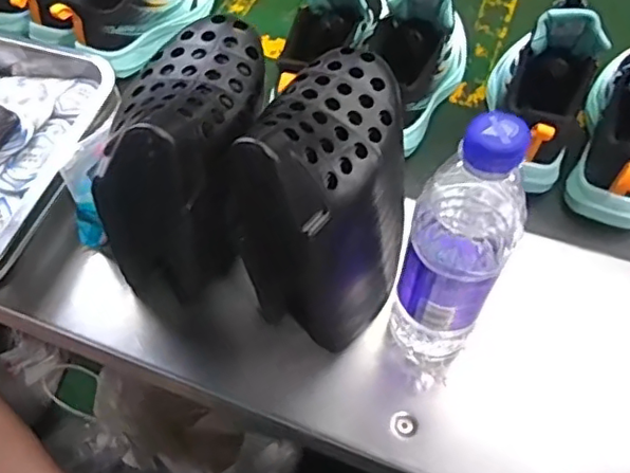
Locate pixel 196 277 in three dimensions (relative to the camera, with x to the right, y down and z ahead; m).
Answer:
(-0.089, 0.031, 0.454)

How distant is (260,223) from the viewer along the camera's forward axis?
38.8 cm

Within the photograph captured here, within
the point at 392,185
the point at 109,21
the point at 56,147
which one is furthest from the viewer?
the point at 109,21

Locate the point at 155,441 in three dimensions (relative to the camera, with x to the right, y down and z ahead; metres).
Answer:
(-0.253, 0.327, 0.955)

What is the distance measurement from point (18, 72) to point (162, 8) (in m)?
0.175

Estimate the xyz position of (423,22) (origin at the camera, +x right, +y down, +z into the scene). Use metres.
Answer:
(0.107, -0.214, 0.631)

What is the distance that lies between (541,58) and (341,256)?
0.329 meters

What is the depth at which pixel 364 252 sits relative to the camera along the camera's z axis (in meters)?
0.449

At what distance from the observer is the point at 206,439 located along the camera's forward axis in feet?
3.278

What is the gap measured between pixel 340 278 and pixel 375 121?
10.9 centimetres

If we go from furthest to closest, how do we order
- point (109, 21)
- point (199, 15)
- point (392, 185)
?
point (199, 15) > point (109, 21) > point (392, 185)

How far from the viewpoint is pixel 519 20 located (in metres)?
0.746

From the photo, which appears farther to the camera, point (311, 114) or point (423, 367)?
point (423, 367)

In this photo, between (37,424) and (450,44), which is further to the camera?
(37,424)

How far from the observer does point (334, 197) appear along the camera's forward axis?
0.380 metres

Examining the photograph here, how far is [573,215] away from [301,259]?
0.324 m

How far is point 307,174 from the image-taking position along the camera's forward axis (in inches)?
14.35

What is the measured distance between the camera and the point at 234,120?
0.382m

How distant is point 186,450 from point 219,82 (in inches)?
29.84

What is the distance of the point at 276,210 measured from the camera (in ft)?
1.204

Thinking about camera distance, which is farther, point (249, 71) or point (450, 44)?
point (450, 44)

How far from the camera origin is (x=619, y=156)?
0.535m

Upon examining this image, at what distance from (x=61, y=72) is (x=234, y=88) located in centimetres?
29.5
